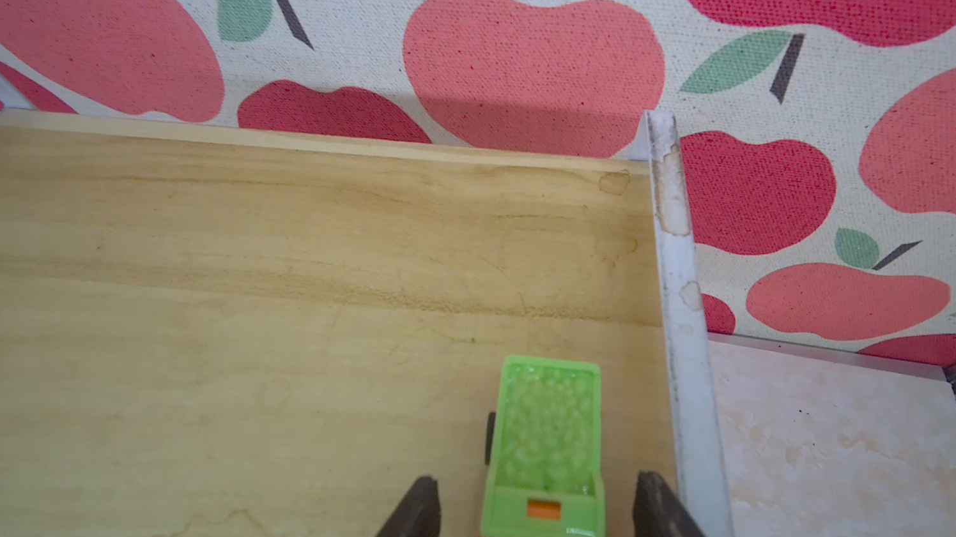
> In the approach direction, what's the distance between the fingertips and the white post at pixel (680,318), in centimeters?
Roughly 3.5 centimeters.
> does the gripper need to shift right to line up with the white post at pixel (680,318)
Yep
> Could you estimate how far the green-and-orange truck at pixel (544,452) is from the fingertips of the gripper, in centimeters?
Roughly 0.9 centimeters.
